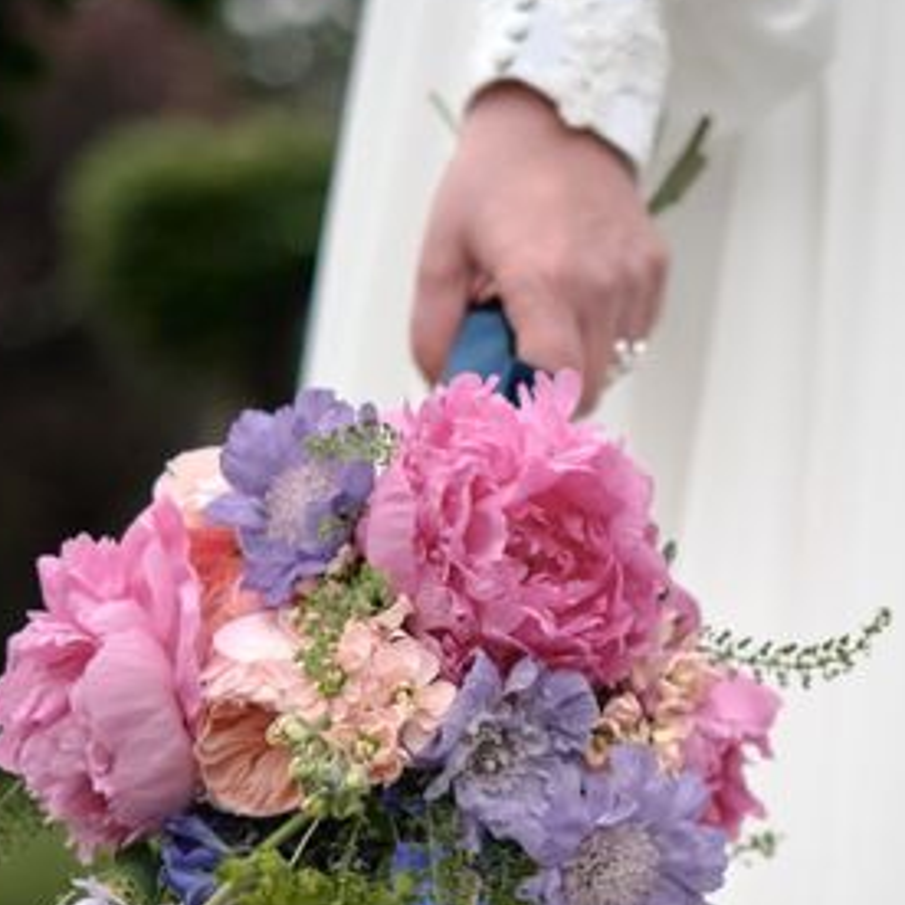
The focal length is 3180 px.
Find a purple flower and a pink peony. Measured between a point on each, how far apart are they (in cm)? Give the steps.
Purple flower: pixel (621, 864), depth ~ 95.5 cm
Pink peony: pixel (106, 683), depth ~ 93.9 cm
Gap across the image ~ 16.0 cm
Depth gap = 95.5 - 93.9 = 1.6 cm
Straight-line distance = sqrt(gap across the image**2 + depth gap**2) = sqrt(16.0**2 + 1.6**2) = 16.1 cm
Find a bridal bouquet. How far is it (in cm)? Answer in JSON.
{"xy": [382, 808], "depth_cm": 96.6}
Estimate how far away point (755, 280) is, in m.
1.28
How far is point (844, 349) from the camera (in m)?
1.23
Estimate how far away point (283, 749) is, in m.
0.95
